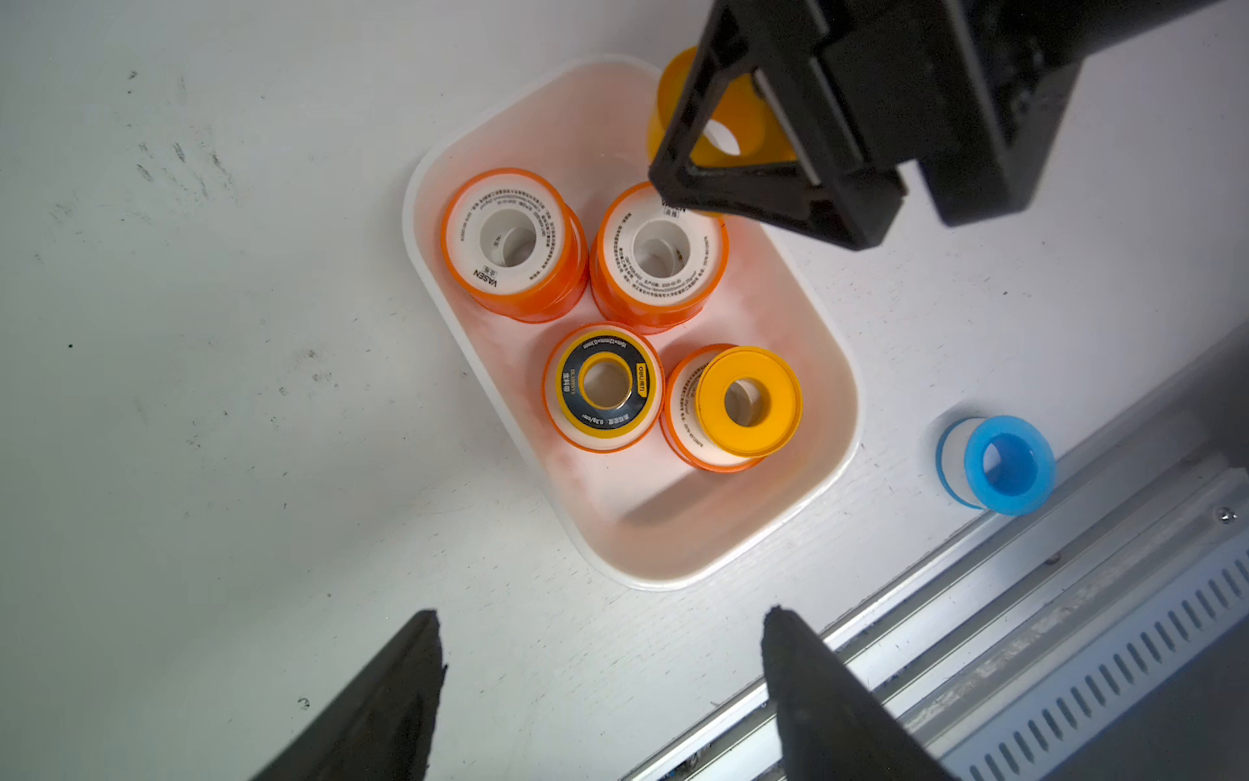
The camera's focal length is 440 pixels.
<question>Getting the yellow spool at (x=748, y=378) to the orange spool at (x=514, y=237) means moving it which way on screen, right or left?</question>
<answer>Left</answer>
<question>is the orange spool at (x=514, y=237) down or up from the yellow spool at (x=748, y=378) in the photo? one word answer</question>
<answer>Up</answer>
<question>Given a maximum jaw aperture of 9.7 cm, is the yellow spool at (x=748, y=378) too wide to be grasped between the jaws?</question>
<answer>No</answer>
